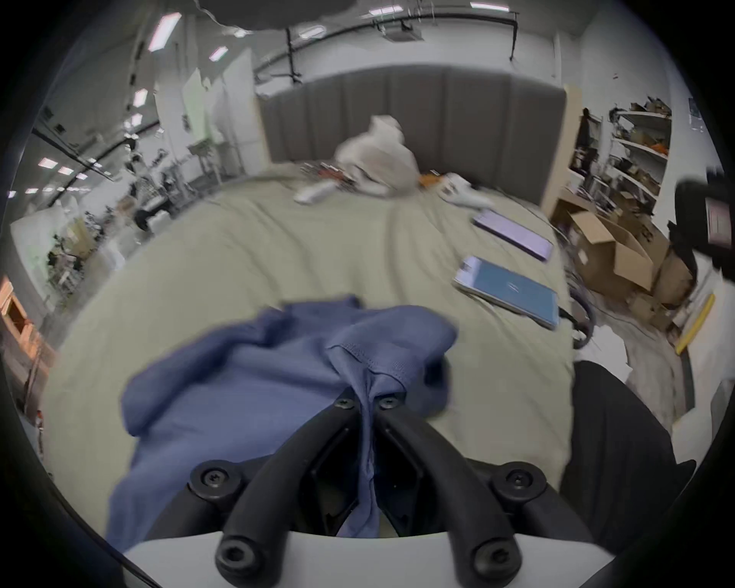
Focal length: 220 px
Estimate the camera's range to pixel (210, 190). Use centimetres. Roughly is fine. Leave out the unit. 263
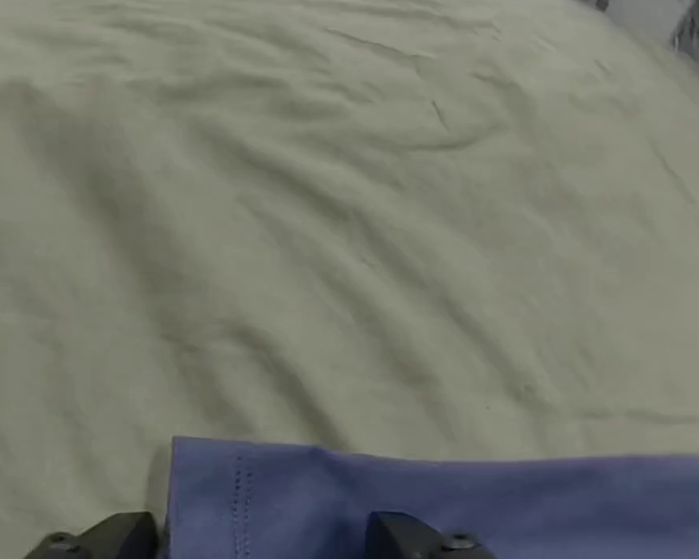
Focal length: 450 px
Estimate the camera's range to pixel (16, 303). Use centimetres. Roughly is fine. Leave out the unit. 12
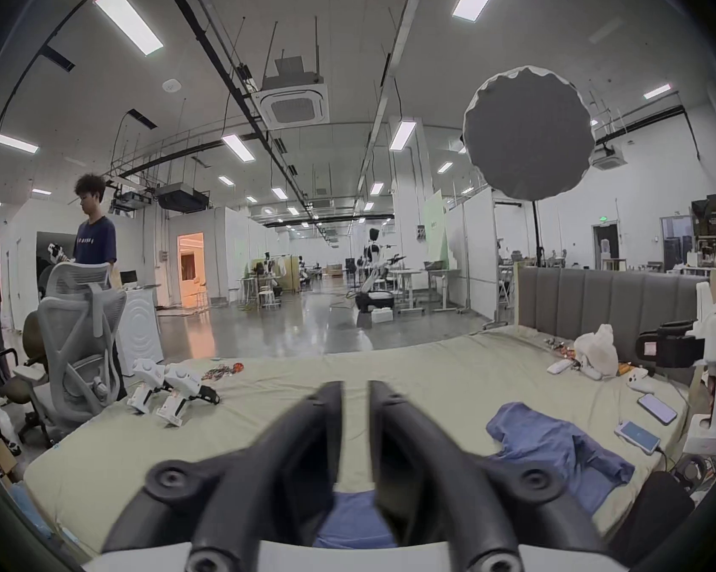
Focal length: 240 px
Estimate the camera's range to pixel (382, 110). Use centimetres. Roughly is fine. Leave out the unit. 422
